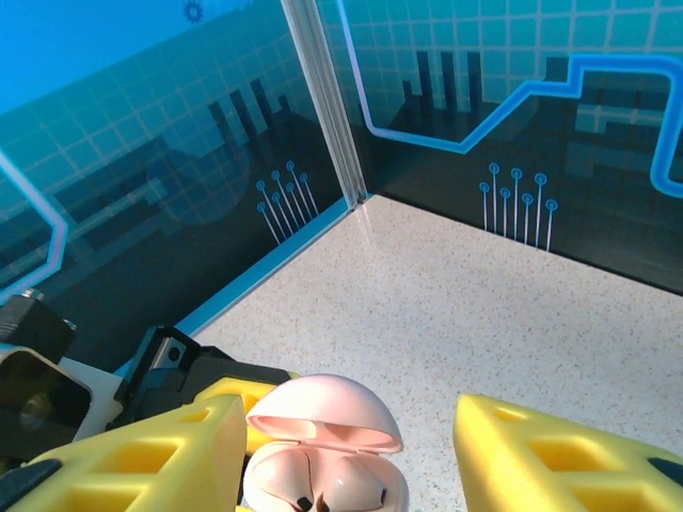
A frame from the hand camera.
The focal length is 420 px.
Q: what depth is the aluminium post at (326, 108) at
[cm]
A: 80.8 cm.
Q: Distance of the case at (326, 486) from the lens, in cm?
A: 12.4 cm.
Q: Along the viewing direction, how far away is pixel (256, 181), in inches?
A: 30.9 in.
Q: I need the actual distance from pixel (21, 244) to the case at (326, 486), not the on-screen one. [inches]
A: 25.0 in.
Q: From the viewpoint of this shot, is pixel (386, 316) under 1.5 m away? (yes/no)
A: Yes.
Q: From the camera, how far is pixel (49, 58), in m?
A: 0.525 m.
